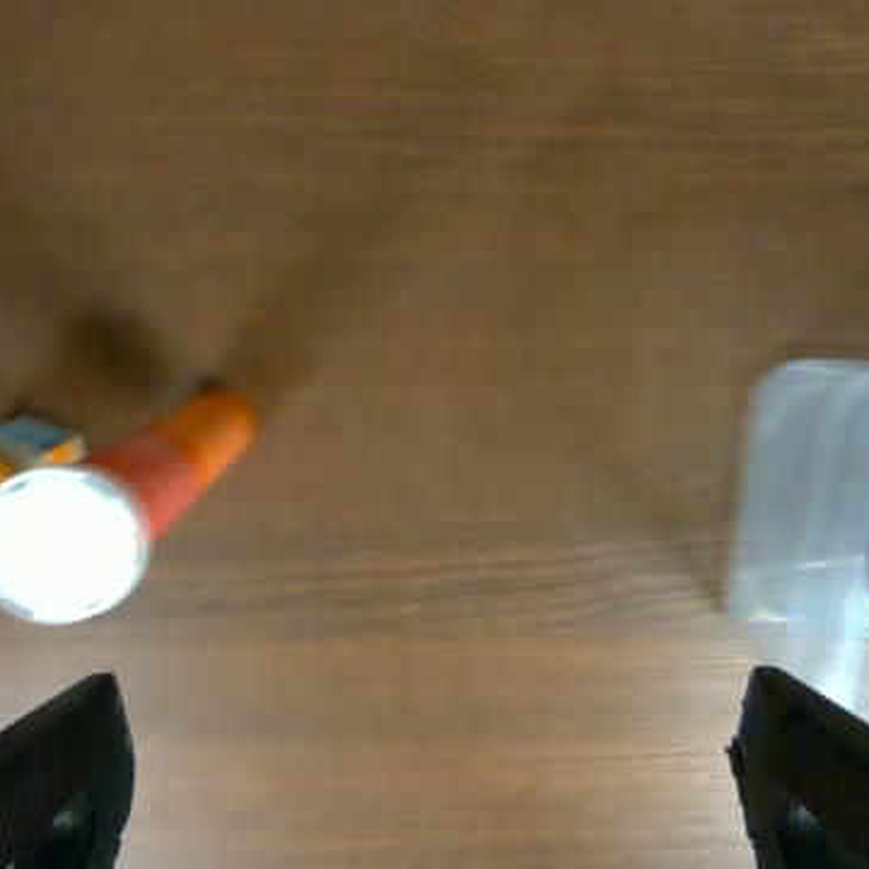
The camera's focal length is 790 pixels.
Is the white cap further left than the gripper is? yes
